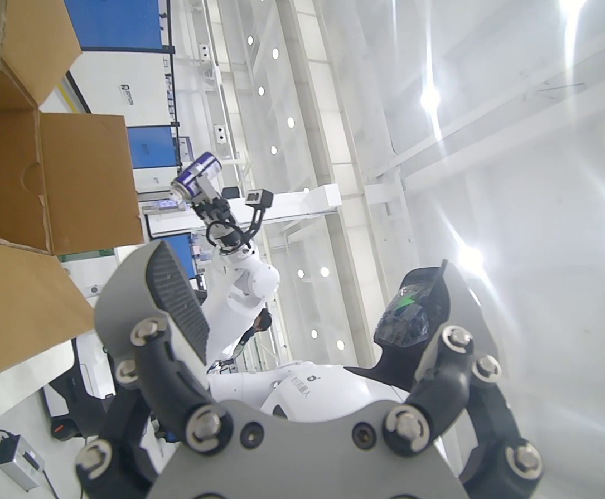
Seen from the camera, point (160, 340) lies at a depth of 3.0 inches.
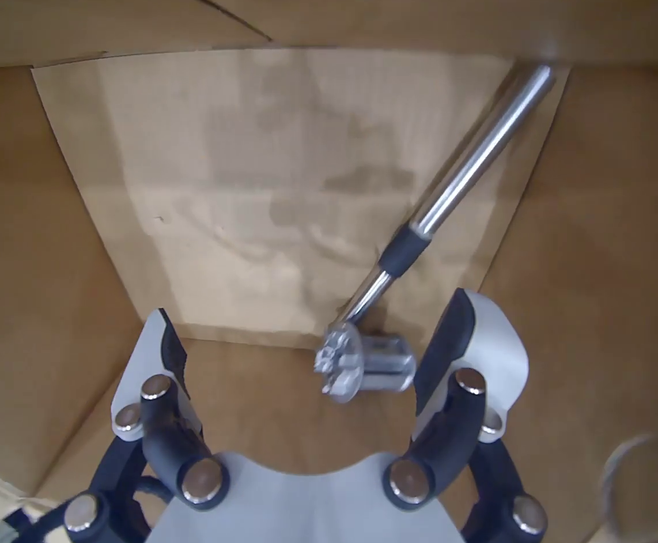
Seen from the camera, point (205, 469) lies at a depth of 2.3 inches.
